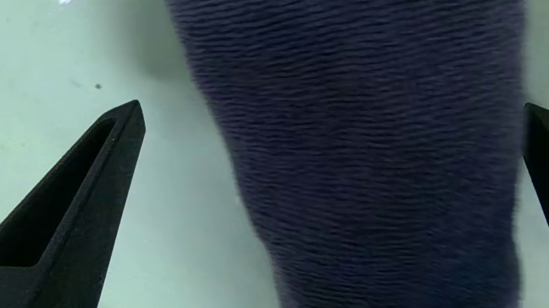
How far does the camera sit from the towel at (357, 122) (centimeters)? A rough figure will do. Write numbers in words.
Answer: Eight centimetres
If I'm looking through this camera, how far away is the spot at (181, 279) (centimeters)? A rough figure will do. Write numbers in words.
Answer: Sixteen centimetres
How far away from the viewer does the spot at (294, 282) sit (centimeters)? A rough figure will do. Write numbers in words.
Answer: Ten centimetres
